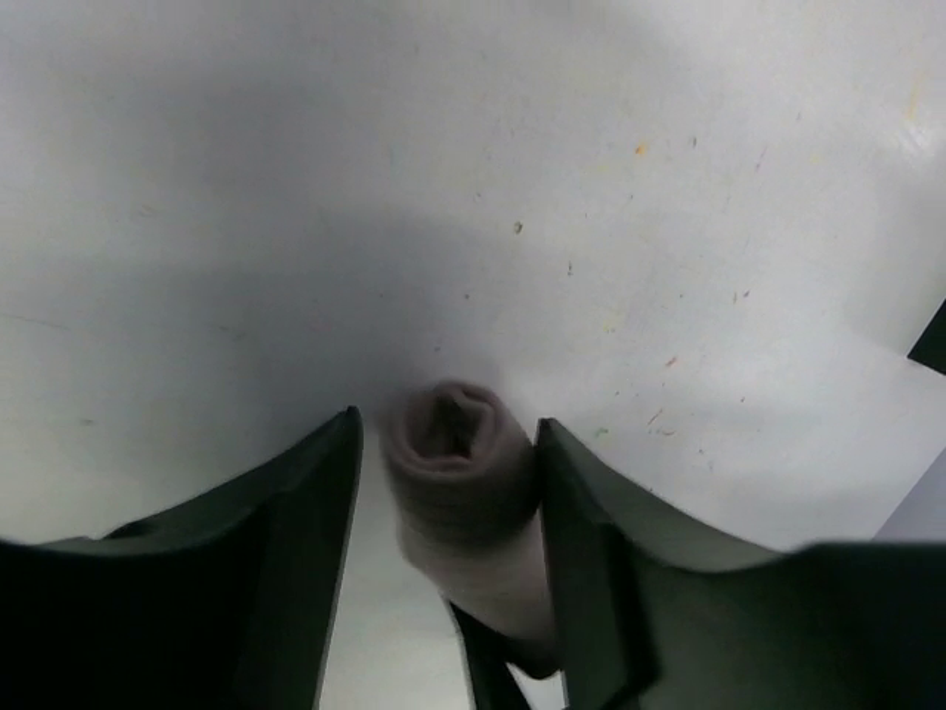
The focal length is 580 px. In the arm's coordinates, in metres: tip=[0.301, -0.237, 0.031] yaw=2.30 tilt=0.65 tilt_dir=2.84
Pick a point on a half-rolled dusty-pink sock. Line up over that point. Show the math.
Half-rolled dusty-pink sock: at (467, 425)
Where the gripper would land: (447, 427)
Error right in the picture ~ 0.008 m
Error up in the picture ~ -0.005 m
Picture right, in the arm's axes = (cos(yaw), sin(yaw)) = (cos(2.30), sin(2.30)) = (-0.666, 0.746)
Picture up, in the arm's axes = (-sin(yaw), cos(yaw)) = (-0.746, -0.666)
Move = error right * picture right + error up * picture up = 0.008 * (-0.666, 0.746) + (-0.005) * (-0.746, -0.666) = (-0.002, 0.009) m
Goal = tip + move = (0.301, -0.237) + (-0.002, 0.009) = (0.299, -0.228) m
Length of the move = sqrt((-0.002)**2 + 0.009**2) = 0.009 m
Lined up before moving (within 0.02 m)? 0.009 < 0.02, so yes
